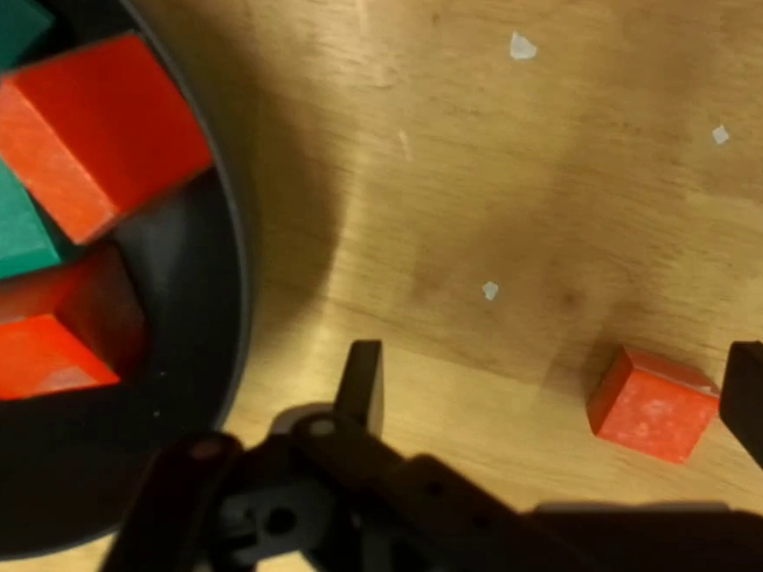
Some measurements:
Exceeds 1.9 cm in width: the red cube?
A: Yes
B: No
A
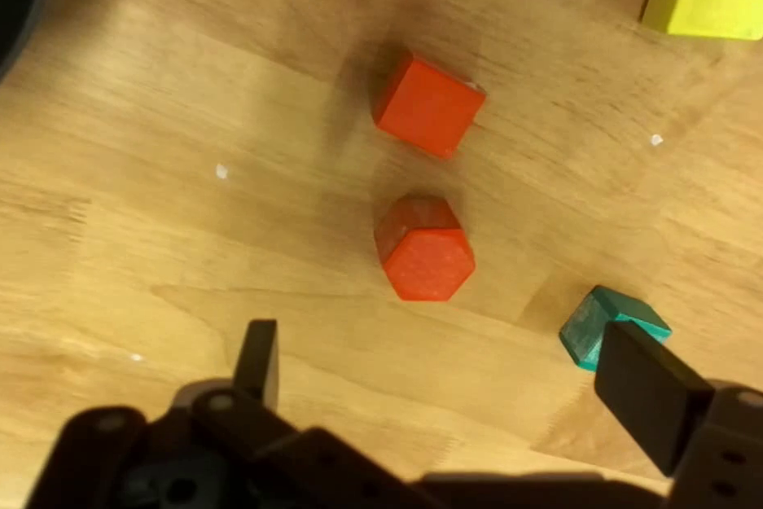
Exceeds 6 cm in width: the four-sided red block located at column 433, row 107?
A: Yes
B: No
B
